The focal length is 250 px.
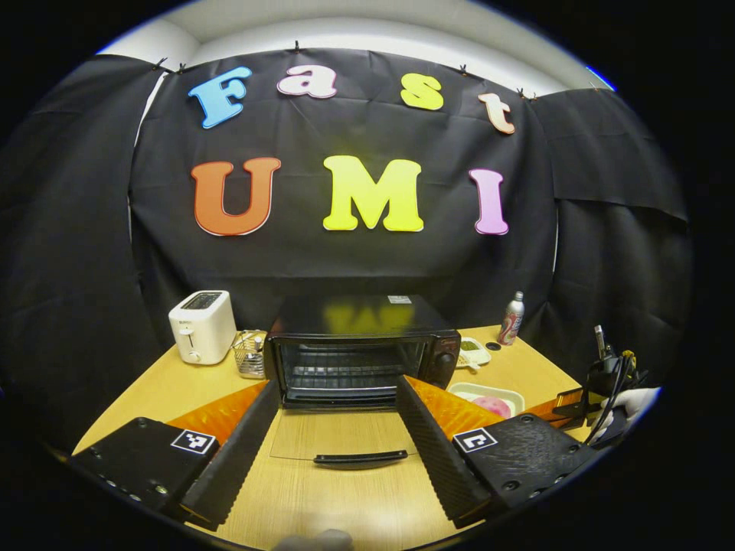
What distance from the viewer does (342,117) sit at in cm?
68.6

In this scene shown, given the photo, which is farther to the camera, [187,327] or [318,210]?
[318,210]

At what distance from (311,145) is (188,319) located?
0.687m

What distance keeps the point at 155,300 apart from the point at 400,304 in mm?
818

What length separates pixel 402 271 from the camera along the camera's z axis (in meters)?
0.817

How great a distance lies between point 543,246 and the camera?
0.877m

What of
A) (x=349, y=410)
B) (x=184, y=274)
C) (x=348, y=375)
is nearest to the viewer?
(x=349, y=410)

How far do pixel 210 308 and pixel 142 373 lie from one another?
21.47 inches

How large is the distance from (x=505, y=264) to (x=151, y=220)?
134.5 cm

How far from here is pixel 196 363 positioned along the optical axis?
17.52 inches

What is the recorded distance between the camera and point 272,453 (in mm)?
268

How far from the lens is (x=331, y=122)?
2.235ft

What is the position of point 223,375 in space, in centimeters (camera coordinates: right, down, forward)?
(-32.1, 26.0, 44.3)

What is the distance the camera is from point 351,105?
680 millimetres

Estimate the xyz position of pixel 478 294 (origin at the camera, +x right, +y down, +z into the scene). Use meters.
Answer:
(0.439, 0.080, 0.888)

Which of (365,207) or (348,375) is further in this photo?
(365,207)

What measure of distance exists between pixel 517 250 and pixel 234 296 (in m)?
1.099

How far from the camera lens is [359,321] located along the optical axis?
1.367 ft

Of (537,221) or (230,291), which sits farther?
(537,221)

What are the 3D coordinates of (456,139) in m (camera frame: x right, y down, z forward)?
(0.374, -0.613, 0.793)

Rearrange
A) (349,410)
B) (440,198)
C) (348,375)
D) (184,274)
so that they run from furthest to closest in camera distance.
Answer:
(440,198)
(184,274)
(348,375)
(349,410)

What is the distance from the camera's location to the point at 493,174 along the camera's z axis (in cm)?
81.7

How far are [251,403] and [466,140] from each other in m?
1.101
